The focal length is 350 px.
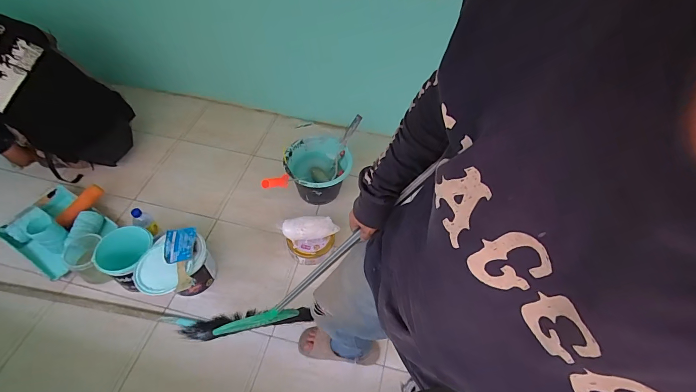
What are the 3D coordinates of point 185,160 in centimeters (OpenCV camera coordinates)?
(-78.8, -17.1, 168.4)

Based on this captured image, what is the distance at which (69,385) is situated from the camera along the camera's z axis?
110.4 centimetres

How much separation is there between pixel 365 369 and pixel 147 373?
2.311ft

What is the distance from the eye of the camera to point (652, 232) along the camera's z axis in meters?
0.15

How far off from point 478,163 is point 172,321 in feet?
4.23

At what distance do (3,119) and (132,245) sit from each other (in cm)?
72.3

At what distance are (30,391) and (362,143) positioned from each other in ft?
4.95

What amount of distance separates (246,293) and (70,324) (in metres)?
0.59

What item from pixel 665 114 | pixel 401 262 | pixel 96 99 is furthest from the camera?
pixel 96 99

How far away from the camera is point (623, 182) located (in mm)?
161

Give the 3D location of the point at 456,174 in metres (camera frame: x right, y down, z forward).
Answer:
(0.077, -0.015, 0.246)

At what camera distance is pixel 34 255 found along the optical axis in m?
1.32

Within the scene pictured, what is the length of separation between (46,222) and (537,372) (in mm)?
1651

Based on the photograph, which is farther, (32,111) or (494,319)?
(32,111)

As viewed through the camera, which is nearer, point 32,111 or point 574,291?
point 574,291

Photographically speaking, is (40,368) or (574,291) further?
(40,368)

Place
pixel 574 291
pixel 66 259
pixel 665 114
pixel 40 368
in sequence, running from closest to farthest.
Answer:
1. pixel 665 114
2. pixel 574 291
3. pixel 40 368
4. pixel 66 259

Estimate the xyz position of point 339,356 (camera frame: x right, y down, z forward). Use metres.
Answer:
(-0.029, 0.520, 1.121)

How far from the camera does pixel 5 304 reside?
4.153 feet

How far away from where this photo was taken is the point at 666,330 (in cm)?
16.2

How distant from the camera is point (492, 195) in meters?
0.23

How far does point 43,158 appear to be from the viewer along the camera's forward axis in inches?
60.36

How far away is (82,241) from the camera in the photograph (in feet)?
4.40
